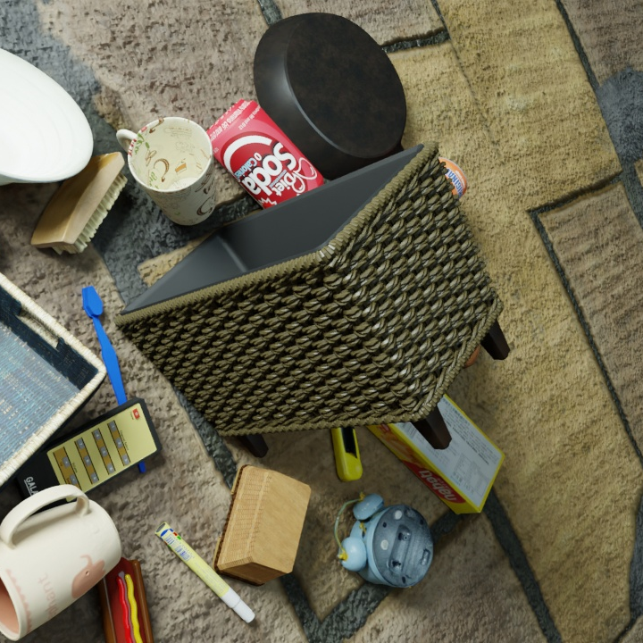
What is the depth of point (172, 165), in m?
0.788
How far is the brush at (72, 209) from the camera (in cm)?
79.1
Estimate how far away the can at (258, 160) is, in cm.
92.0
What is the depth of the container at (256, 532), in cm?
81.8
